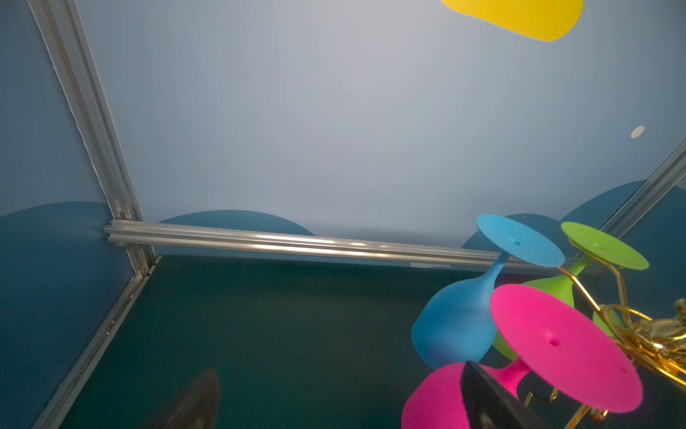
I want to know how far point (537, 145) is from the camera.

Estimated at 512 mm.

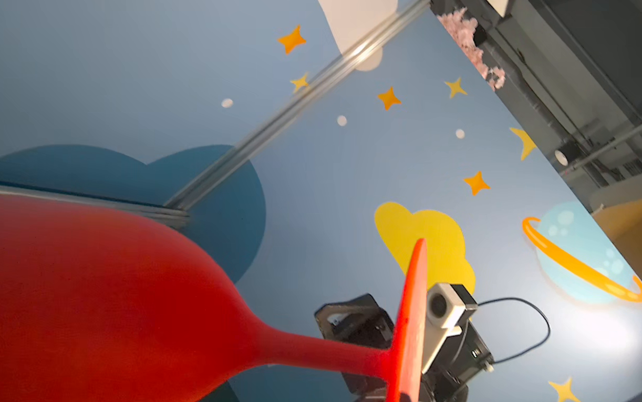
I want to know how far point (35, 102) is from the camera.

Estimated at 615 mm.

